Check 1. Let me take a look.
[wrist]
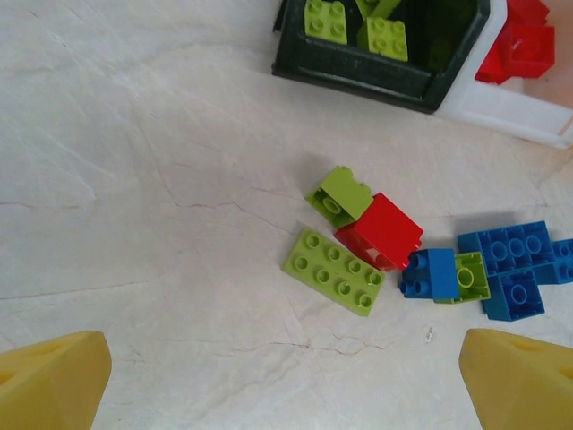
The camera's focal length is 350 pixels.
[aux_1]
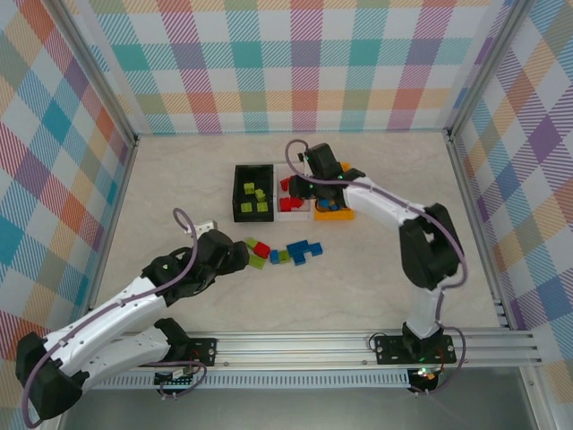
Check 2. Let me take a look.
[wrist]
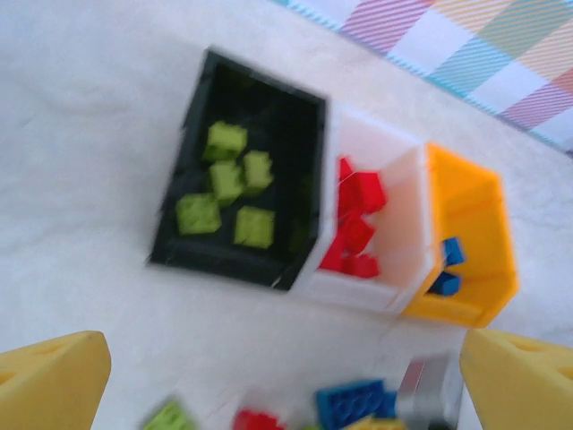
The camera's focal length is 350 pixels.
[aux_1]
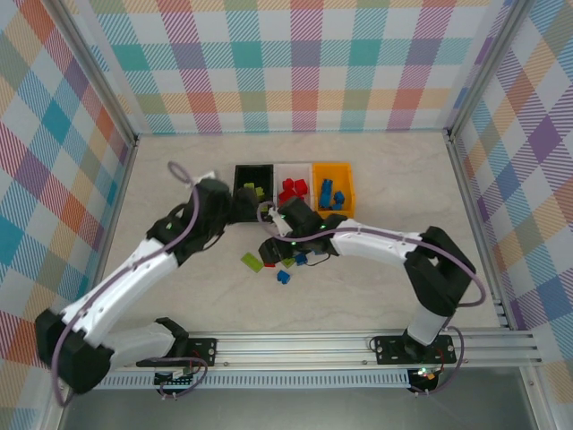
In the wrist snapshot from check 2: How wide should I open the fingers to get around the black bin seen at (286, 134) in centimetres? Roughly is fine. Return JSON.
{"answer_cm": 12}
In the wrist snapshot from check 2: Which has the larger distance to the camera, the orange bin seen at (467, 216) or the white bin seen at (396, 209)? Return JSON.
{"answer": "orange bin"}
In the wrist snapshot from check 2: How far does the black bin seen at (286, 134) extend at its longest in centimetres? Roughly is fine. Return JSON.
{"answer_cm": 18}
